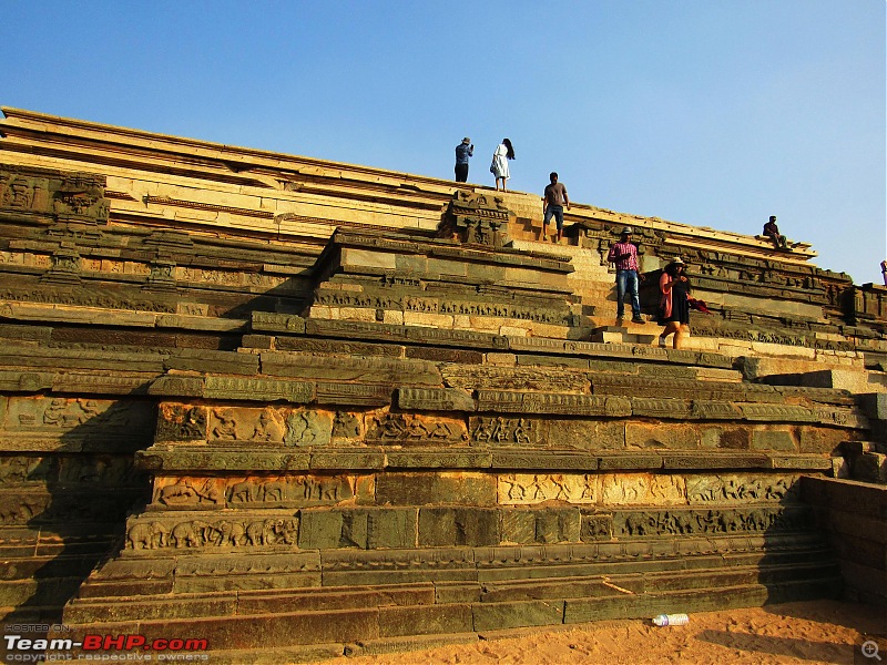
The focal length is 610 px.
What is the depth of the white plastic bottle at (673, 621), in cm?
507.4
